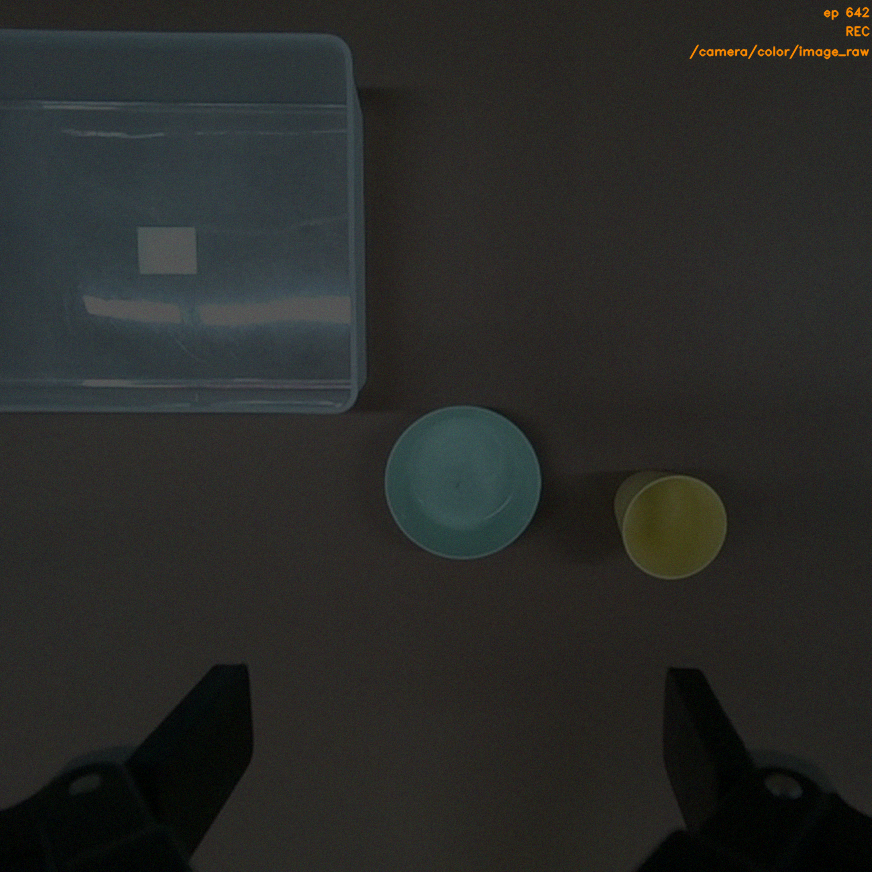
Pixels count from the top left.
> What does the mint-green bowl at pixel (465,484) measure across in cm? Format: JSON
{"answer_cm": 12.5}
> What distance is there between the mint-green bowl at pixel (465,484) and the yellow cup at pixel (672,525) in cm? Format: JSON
{"answer_cm": 17.2}
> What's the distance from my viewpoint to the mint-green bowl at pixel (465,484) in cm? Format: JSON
{"answer_cm": 58.2}
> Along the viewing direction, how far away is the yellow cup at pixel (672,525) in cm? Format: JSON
{"answer_cm": 57.2}
